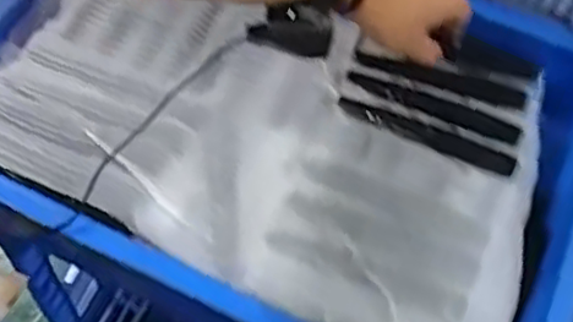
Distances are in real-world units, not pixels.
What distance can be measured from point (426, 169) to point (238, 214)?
0.590ft

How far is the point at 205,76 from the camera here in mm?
723

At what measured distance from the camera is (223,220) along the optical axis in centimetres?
68.1

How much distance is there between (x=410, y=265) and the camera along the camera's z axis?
2.179 feet

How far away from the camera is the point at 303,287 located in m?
0.67

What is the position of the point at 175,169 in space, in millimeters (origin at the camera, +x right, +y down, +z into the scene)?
(-100, 8, 691)

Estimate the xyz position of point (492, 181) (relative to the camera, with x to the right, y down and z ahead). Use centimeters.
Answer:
(19.0, 1.9, 70.5)

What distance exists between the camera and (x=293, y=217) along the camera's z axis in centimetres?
68.6

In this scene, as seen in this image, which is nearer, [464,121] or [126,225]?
[126,225]

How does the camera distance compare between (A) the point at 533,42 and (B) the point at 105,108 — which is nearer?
(B) the point at 105,108

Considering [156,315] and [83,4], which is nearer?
[83,4]

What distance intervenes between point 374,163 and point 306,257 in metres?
0.12

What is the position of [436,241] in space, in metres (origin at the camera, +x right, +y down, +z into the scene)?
(0.135, 0.072, 0.689)

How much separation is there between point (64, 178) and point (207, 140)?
0.429ft

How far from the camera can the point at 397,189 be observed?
711mm

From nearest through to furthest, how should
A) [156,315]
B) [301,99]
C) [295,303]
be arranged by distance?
[295,303]
[301,99]
[156,315]

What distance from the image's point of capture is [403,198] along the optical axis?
0.70m

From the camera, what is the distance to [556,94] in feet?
2.72

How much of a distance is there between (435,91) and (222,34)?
21.6cm

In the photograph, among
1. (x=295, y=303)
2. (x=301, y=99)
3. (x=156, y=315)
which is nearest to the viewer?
(x=295, y=303)

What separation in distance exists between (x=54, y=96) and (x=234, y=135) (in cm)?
17.3

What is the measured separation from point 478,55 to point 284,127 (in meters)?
0.21

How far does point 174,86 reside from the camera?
72.1 centimetres
